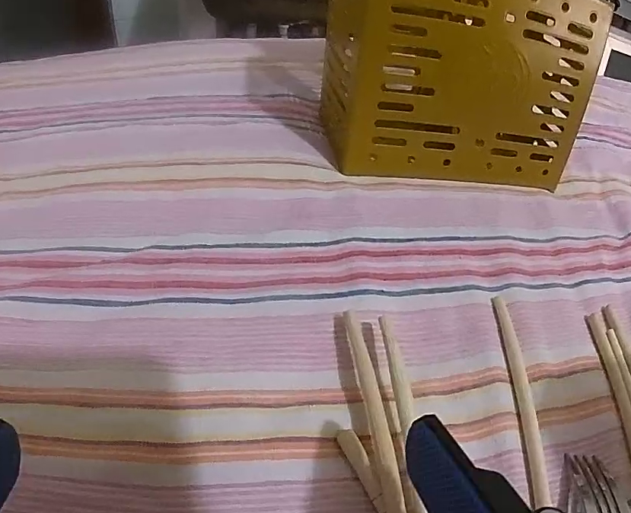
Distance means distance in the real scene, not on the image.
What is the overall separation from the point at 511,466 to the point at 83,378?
0.511 feet

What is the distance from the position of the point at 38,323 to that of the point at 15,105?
214 millimetres

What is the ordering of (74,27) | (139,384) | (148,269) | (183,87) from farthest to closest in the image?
1. (74,27)
2. (183,87)
3. (148,269)
4. (139,384)

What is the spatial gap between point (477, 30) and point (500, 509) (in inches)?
8.33

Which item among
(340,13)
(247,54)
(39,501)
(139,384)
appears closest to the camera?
(39,501)

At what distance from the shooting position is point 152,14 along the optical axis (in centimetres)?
131.7

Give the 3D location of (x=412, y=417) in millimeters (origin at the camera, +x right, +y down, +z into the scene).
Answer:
(35, 54, 155)

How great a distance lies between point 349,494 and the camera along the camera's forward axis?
0.437ft

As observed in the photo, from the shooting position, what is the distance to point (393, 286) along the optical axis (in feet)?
0.649

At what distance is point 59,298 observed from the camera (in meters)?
0.168

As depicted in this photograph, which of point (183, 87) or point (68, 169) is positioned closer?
point (68, 169)

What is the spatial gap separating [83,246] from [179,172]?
0.068m

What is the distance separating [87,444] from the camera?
0.129m

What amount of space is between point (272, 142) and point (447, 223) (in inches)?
4.28

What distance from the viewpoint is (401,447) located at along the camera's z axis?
14.7 centimetres

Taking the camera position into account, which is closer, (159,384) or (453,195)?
(159,384)

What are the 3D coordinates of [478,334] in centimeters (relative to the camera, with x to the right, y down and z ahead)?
(6.8, 3.0, 18.5)

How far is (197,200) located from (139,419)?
11.6 cm

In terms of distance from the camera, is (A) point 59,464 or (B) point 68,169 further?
(B) point 68,169

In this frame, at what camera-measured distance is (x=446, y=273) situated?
0.207 m

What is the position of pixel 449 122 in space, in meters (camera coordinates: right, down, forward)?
(0.075, -0.072, 0.242)

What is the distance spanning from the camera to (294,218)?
0.221 metres

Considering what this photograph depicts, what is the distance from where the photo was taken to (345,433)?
14.7cm
